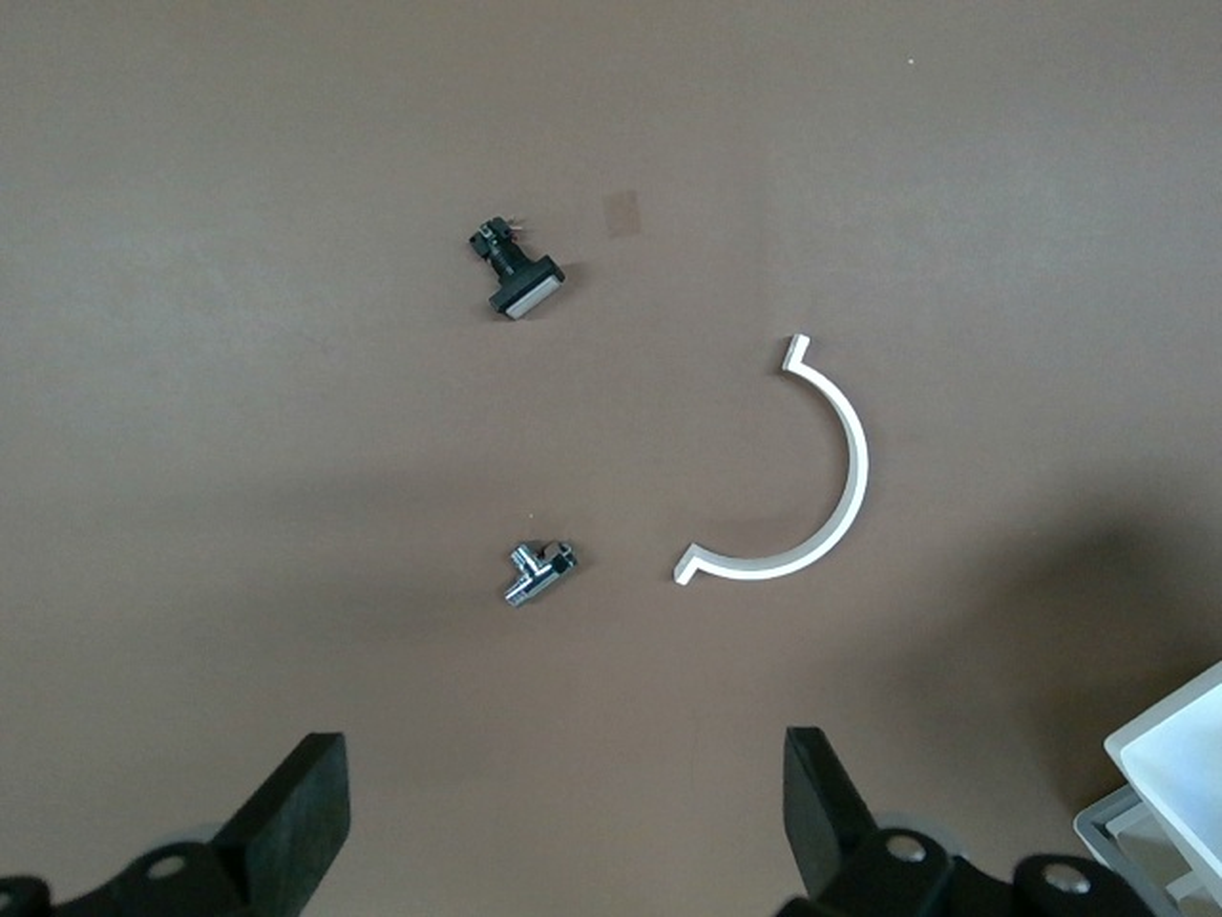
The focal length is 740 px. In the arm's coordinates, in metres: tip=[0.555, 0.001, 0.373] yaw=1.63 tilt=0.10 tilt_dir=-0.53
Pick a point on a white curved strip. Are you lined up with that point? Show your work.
White curved strip: at (858, 470)
Going straight down, the gripper lands at: (630, 464)
Error right in the picture ≈ 0.161 m
Error up in the picture ≈ -0.006 m
Picture right, in the arm's axes = (cos(yaw), sin(yaw)) = (cos(1.63), sin(1.63)) = (-0.059, 0.998)
Picture up, in the arm's axes = (-sin(yaw), cos(yaw)) = (-0.998, -0.059)
Move = error right × picture right + error up × picture up = 0.161 × (-0.059, 0.998) + (-0.006) × (-0.998, -0.059) = (-0.004, 0.161) m
Goal = tip + move = (0.555, 0.001) + (-0.004, 0.161) = (0.551, 0.162) m
Length of the move = √((-0.004)² + 0.161²) = 0.161 m
Lined up (within 0.02 m)? 0.161 ≥ 0.02, so no
